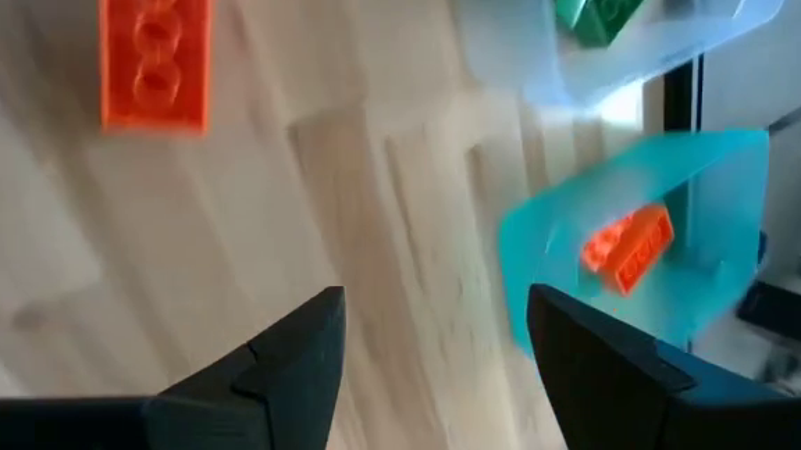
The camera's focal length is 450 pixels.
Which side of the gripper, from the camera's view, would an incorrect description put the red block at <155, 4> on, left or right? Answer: right
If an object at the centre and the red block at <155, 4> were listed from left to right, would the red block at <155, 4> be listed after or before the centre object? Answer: before
